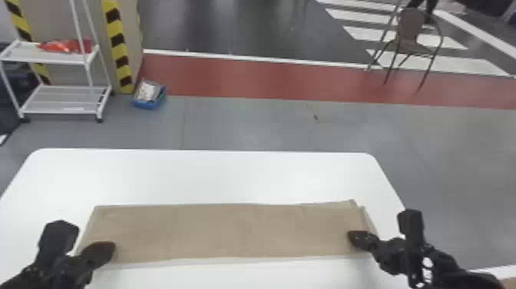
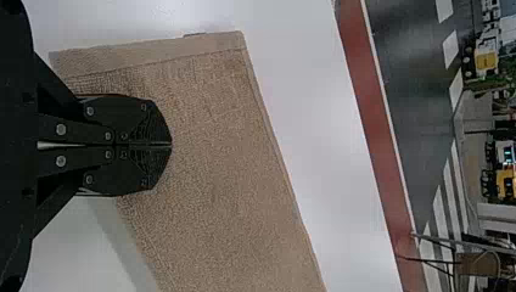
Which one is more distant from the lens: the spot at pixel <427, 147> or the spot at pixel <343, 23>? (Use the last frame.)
The spot at pixel <427, 147>
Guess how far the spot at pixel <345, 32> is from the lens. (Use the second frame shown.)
7.4 ft
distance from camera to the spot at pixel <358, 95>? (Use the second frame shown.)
7.8 ft
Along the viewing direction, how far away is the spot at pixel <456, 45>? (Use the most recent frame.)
22.2 ft
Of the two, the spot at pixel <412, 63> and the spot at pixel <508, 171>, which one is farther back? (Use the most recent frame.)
The spot at pixel <508, 171>
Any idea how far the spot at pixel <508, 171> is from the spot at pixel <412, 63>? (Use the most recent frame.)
20.6 ft
